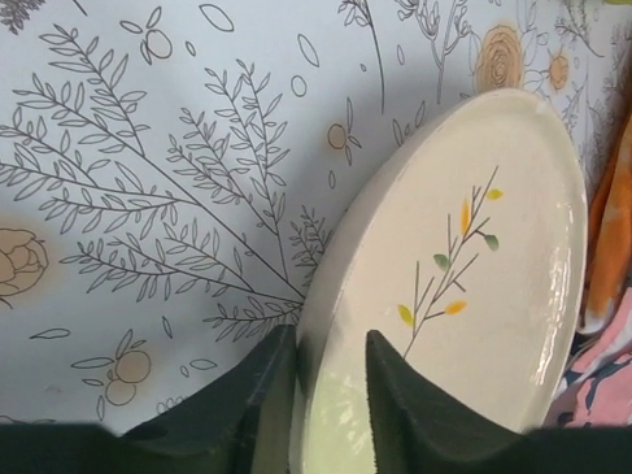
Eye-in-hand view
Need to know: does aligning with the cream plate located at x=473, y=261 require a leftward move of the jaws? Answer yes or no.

no

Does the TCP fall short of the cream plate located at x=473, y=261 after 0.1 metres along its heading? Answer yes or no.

no

